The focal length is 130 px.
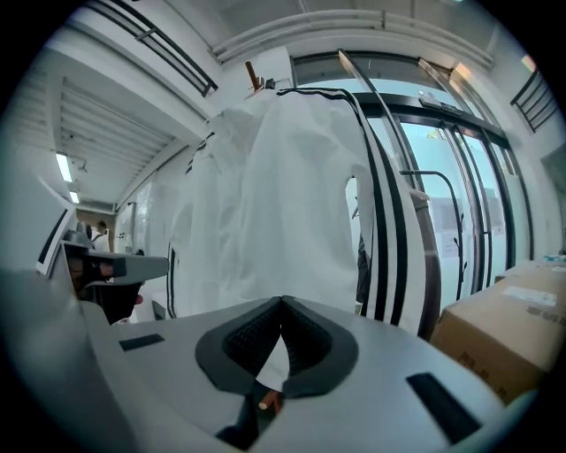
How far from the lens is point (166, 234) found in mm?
990

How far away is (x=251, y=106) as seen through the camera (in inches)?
8.32

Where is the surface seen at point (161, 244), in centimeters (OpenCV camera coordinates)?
(-106.6, 13.2, 93.6)

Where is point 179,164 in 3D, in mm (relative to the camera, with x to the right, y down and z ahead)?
(-1328, -849, 1380)

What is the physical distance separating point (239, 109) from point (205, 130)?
1.68 m

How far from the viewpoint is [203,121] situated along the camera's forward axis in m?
1.23

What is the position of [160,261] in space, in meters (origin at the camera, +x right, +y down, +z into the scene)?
(-0.159, 0.041, 0.136)

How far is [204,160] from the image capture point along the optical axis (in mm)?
300

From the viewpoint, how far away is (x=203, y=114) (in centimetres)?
114.6

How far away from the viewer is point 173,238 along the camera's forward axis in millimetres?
288

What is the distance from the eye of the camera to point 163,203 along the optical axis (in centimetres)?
96.2

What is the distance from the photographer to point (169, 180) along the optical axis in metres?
1.41

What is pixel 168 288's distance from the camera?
29.6 centimetres
